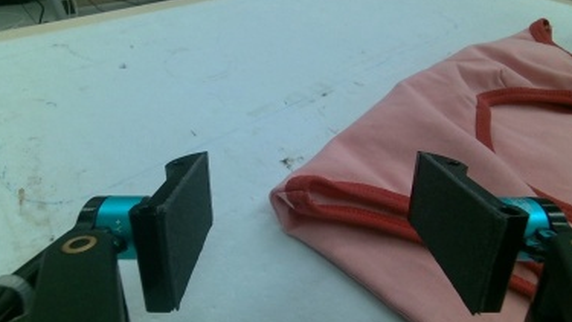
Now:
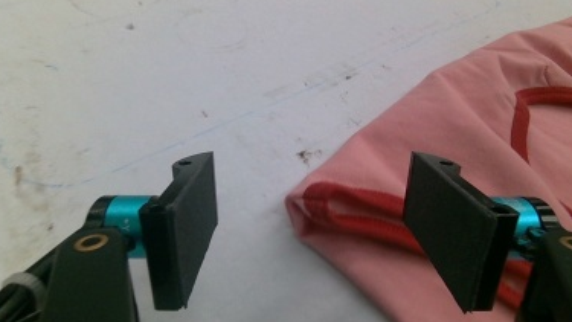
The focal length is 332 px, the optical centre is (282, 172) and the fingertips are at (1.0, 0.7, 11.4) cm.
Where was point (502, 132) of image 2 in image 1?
[467, 127]
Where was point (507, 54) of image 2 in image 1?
[465, 63]
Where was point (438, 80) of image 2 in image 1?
[404, 88]
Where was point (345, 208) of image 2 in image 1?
[325, 197]
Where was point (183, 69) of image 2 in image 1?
[172, 97]
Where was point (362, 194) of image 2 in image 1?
[340, 185]
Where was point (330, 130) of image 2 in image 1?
[310, 139]
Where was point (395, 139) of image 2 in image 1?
[369, 140]
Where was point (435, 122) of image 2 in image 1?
[404, 123]
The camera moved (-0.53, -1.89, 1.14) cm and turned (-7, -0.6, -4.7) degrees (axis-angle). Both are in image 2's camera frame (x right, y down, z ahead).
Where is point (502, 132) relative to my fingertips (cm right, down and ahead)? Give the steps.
Match in image 1: (467, 127)
Lens distortion: small
Corrected for the turn = (467, 127) rotated by (7, 0.6, 4.7) degrees = (481, 101)
Shift in y = 101 - 132 = -31 px
Pixels from centre = 101 - 172 = -71 px
Depth = (focal length × move down - pixels from centre × move ahead) / shift = (332 × (-1.89) - (-71) × 1.14) / (-31) = (-627.48 - (-80.94)) / (-31) = -546.54 / (-31) = 17.6 cm
Right of the camera ≈ 11.8 cm
Down from the camera ≈ -2.2 cm
Offset = (right, down, depth) - fingertips = (11.8, -2.2, 17.6) - (1.0, 0.7, 11.4) = (10.8, -2.9, 6.2) cm
Between the fingers? no
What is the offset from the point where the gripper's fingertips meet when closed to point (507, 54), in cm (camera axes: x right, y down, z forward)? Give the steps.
Match in image 1: (465, 63)
Lens distortion: small
Corrected for the turn = (465, 63) rotated by (7, 0.6, 4.7) degrees = (489, 32)
Shift in y = 32 - 54 = -22 px
Pixels from centre = 32 - 172 = -140 px
Depth = (focal length × move down - pixels from centre × move ahead) / shift = (332 × (-1.89) - (-140) × 1.14) / (-22) = (-627.48 - (-159.6)) / (-22) = -467.88 / (-22) = 21.3 cm
Right of the camera ≈ 14.6 cm
Down from the camera ≈ -7.7 cm
Offset = (right, down, depth) - fingertips = (14.6, -7.7, 21.3) - (1.0, 0.7, 11.4) = (13.6, -8.4, 9.9) cm
Between the fingers? no
